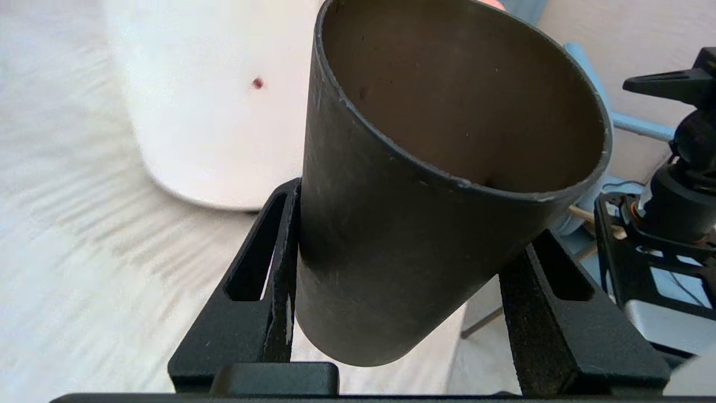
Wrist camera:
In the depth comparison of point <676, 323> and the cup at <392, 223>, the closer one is the cup at <392, 223>.
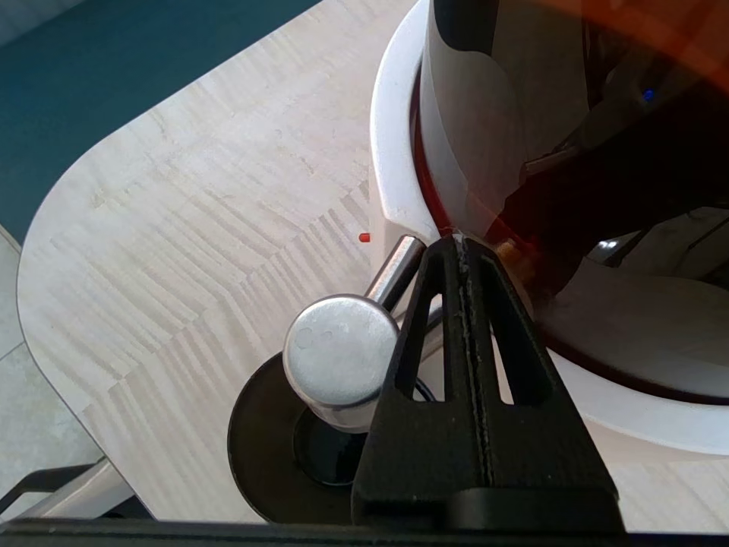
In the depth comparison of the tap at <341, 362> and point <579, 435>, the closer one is point <579, 435>.
